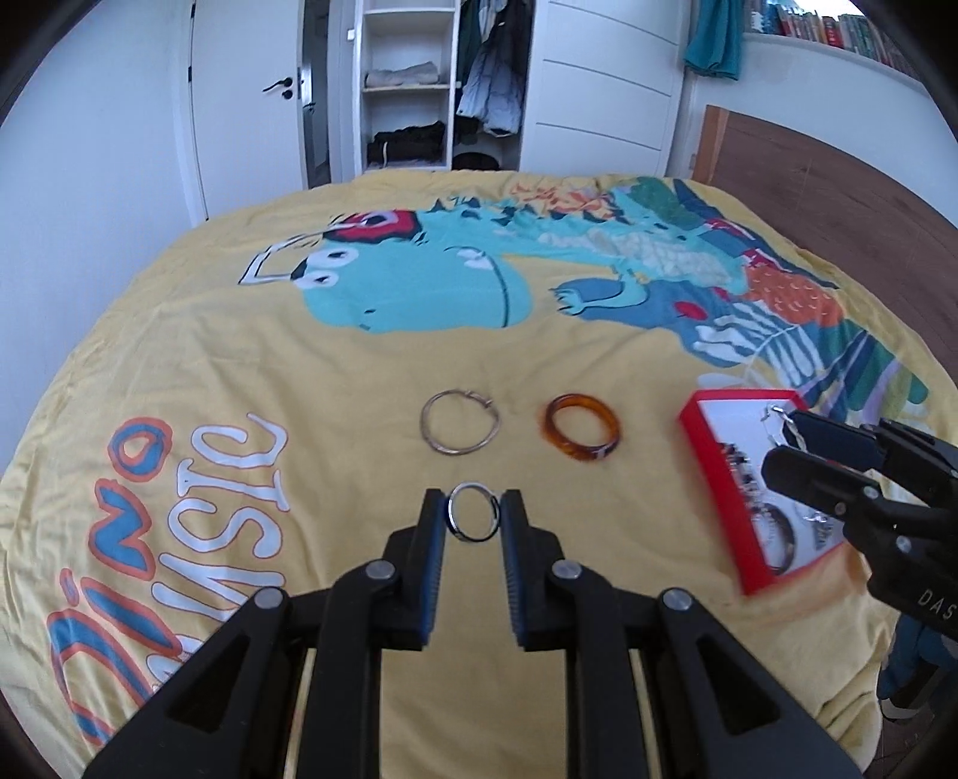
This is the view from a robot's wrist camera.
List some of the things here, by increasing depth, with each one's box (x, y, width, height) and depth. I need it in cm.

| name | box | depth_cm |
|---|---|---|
| red and white box | [679, 389, 164, 207] | 25.0 |
| amber bracelet | [542, 394, 78, 67] | 31.4 |

